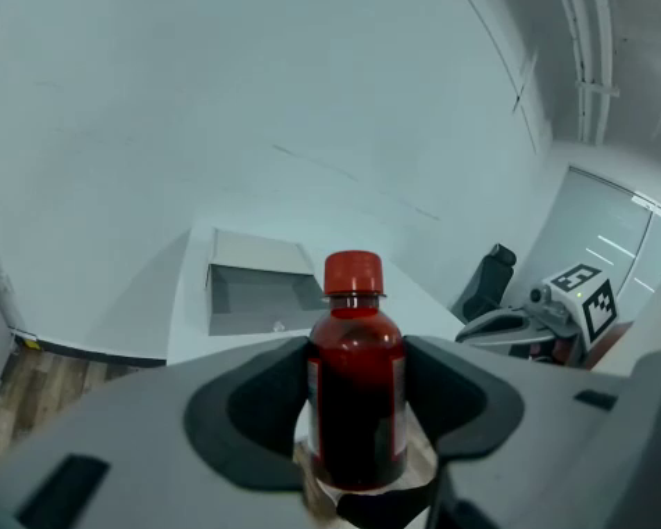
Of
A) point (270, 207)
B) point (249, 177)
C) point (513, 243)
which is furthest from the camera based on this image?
point (513, 243)

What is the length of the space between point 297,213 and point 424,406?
66.7cm

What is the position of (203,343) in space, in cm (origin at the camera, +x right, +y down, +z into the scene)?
(-19.4, 12.3, 29.6)

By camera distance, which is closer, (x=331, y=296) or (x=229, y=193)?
(x=331, y=296)

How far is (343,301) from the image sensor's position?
11.0 cm

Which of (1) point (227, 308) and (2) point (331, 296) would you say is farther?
(1) point (227, 308)

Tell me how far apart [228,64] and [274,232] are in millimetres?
507

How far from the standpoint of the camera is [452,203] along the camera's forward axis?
41.36 inches

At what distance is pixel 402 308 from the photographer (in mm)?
659

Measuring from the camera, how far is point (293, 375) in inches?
3.74

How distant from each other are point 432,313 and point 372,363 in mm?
738

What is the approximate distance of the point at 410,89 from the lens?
58.1cm

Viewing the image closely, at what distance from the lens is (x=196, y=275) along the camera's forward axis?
0.412 meters

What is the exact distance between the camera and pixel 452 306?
2018mm

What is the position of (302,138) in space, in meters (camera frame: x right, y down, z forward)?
(-0.092, -0.372, 0.555)

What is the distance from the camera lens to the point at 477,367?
6.6 centimetres

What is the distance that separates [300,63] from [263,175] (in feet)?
1.117

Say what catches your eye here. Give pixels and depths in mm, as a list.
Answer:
- red cap (353,274): 111 mm
- box (257,288): 457 mm
